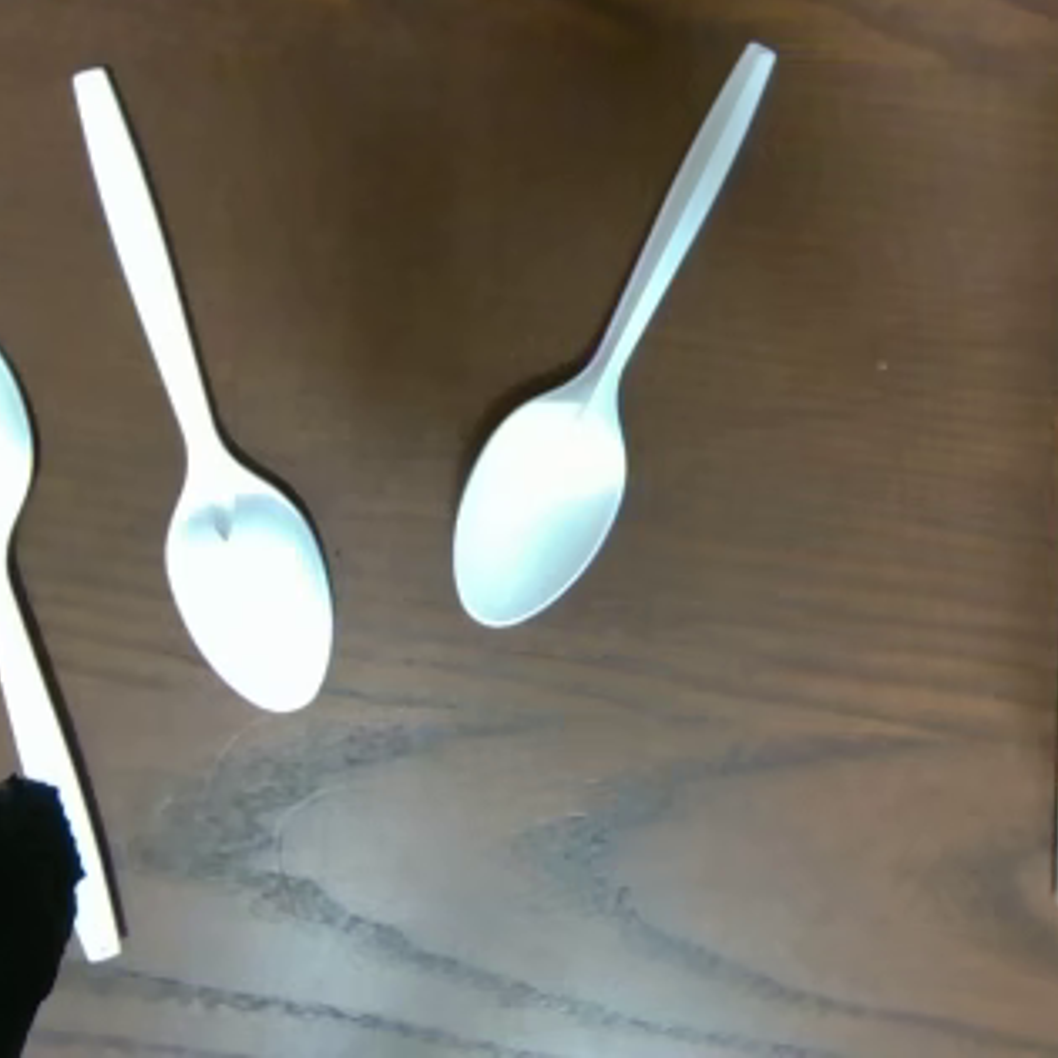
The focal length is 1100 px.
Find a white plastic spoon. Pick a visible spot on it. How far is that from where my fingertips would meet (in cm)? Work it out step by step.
Where the fingertips would meet: pixel (562, 841), depth ≈ 9.5 cm
White plastic spoon: pixel (246, 565), depth ≈ 27.6 cm
Forward = object depth - fingertip depth = 27.6 - 9.5 = 18.1 cm
Right of the fingertips ≈ -8.2 cm
Down from the fingertips ≈ -0.6 cm
Straight-line distance = sqrt(forward^2 + right^2 + down^2) = sqrt(18.1^2 + (-8.2)^2 + (-0.6)^2) = 19.9 cm
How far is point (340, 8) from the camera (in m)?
0.285
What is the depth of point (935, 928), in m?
0.291
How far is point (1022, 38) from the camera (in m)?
0.301
